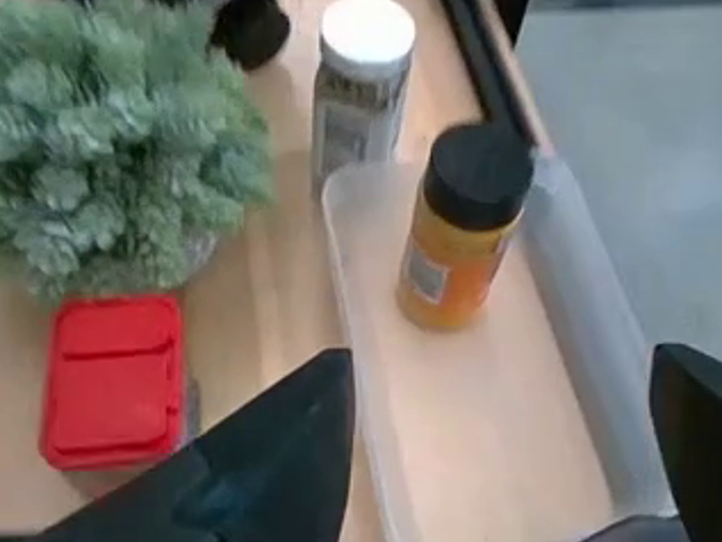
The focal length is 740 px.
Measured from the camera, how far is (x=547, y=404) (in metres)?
0.366

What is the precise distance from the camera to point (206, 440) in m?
0.077

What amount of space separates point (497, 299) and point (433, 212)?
99 mm

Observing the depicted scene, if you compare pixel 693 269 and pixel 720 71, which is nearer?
pixel 693 269

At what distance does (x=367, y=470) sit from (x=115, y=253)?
0.486ft

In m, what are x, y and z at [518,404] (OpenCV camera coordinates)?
(0.079, 0.067, 0.366)

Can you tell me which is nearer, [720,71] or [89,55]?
[89,55]

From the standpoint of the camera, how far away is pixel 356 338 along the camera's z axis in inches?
14.76

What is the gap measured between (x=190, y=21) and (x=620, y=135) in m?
1.493

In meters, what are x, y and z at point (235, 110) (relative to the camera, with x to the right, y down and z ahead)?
(-0.054, -0.070, 0.327)

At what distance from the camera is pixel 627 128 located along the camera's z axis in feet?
5.430

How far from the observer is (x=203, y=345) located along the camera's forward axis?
1.233ft

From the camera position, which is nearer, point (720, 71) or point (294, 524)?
point (294, 524)

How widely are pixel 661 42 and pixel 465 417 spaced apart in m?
1.760

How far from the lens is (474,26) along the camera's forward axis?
0.499 metres

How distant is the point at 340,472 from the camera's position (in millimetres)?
95

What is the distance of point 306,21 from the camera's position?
20.07 inches

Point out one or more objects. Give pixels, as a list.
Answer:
- clear tray [597,388]
